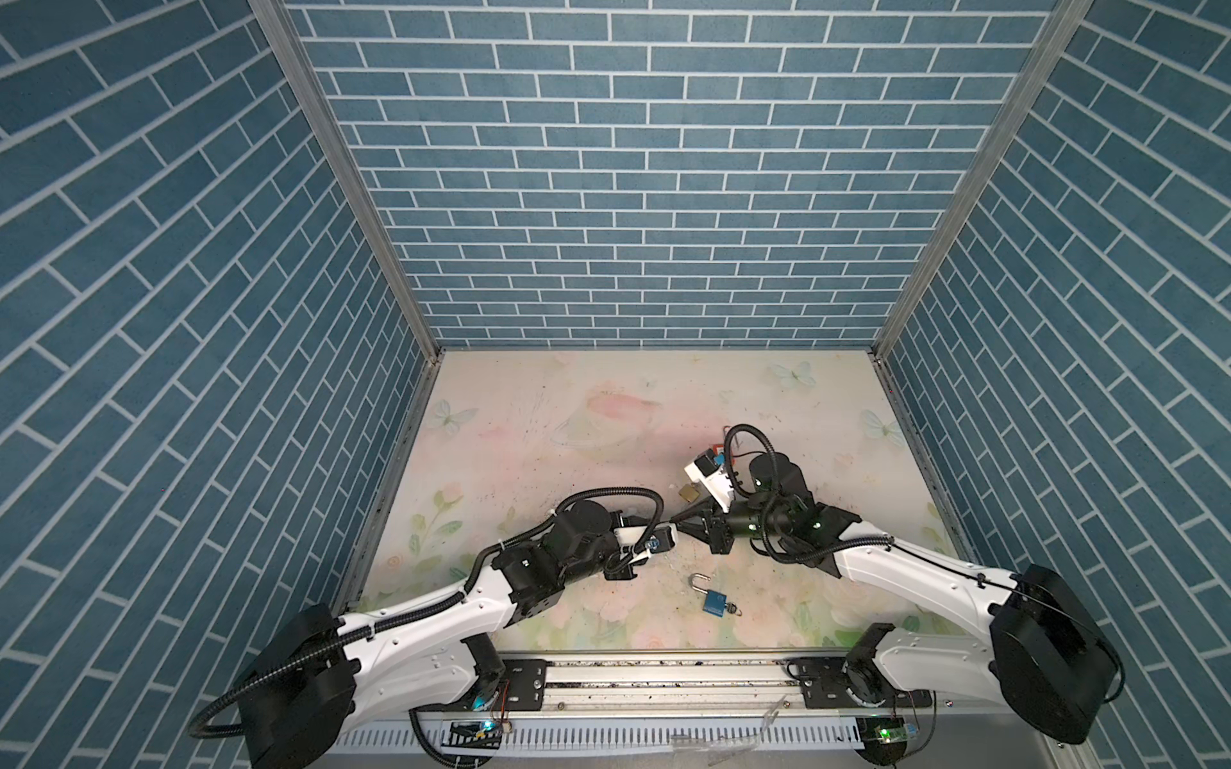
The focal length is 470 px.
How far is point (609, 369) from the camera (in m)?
1.194
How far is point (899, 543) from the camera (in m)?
0.553
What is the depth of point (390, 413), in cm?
107.2
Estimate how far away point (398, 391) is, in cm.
111.6
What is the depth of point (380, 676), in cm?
46.3
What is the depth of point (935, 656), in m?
0.562
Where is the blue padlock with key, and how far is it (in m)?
(717, 603), 0.829 m
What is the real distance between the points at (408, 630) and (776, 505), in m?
0.463
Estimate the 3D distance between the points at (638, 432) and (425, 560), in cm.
49.7
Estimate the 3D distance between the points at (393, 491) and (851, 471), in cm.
97.6
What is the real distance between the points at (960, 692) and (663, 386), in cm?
77.9
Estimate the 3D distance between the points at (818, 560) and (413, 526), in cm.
75.3
